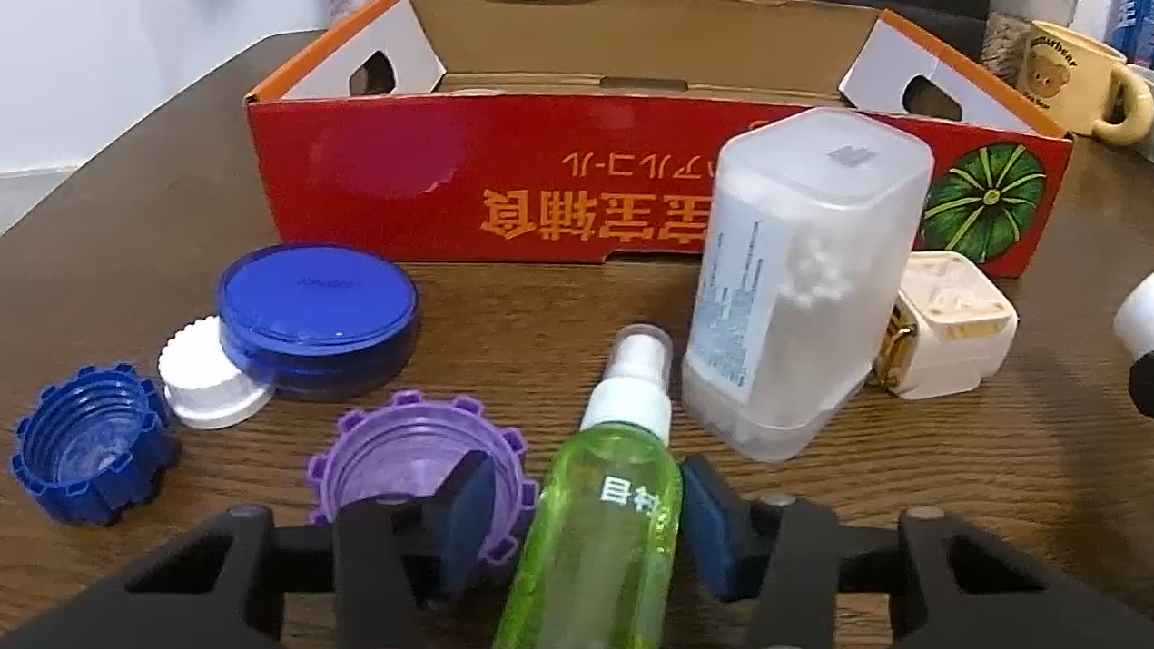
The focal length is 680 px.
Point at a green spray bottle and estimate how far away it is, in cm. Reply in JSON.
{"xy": [599, 546], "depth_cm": 12.0}
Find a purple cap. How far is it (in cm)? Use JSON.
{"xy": [413, 471], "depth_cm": 15.2}
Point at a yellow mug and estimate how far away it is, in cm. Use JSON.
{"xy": [1075, 80], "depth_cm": 42.9}
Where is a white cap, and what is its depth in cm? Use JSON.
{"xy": [214, 375], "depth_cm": 18.1}
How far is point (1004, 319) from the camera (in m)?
0.19
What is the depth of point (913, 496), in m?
0.17
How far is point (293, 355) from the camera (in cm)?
17.9
